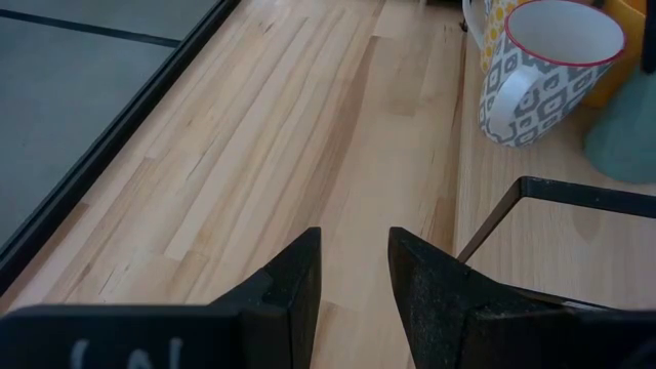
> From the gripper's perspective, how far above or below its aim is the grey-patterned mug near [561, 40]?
In end-effector coordinates, the vertical delta from the gripper's pointing axis to the grey-patterned mug near [561, 40] is 7.6 cm up.
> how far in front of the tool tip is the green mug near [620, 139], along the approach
For the fingertips to be even with the green mug near [620, 139], the arm must advance 17.9 cm.
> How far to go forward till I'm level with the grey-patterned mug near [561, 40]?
Along where the gripper points, the separation between its tips and the grey-patterned mug near [561, 40] is 19.0 cm.
